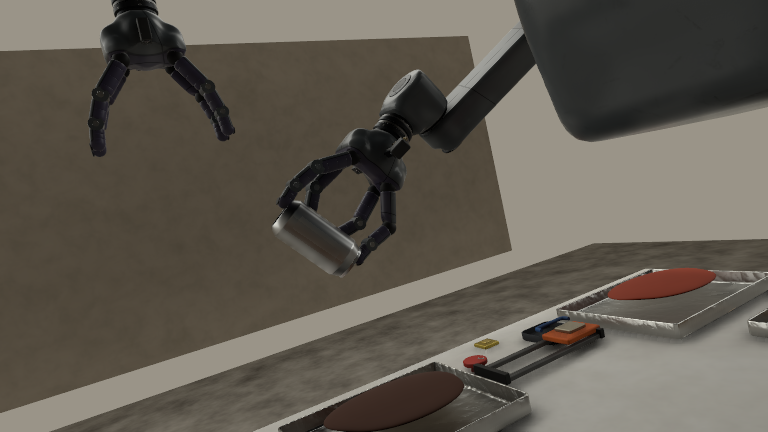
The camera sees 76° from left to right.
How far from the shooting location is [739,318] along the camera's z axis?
4.507 feet

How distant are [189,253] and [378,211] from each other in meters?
2.578

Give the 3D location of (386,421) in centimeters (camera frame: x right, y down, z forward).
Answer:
(0.5, 43.7, 103.8)

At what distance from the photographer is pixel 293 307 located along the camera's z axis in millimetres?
6299

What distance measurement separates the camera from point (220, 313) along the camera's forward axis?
5874 mm

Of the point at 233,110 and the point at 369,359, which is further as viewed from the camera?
the point at 233,110

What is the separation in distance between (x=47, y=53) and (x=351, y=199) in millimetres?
3826

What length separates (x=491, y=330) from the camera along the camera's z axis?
4.138m

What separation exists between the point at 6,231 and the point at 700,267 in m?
6.881

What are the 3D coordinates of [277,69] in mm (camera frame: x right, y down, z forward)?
(-1399, -1925, 6423)

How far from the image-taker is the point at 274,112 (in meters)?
6.363

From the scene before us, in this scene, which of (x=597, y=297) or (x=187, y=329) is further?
(x=187, y=329)

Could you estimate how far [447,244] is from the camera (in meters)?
7.502

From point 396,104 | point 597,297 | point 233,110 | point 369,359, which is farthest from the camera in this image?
point 233,110

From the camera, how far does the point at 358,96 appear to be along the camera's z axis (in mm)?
6959

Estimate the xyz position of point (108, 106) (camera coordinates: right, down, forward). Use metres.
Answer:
(-0.397, -0.158, 0.705)

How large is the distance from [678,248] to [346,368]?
419.5cm

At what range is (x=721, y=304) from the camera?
1.415m

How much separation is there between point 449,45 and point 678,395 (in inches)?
293.11

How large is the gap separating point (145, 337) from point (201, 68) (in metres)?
3.232

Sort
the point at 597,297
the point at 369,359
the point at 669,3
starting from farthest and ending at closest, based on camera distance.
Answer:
the point at 369,359, the point at 597,297, the point at 669,3

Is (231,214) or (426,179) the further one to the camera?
(426,179)

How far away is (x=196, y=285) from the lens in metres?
5.769
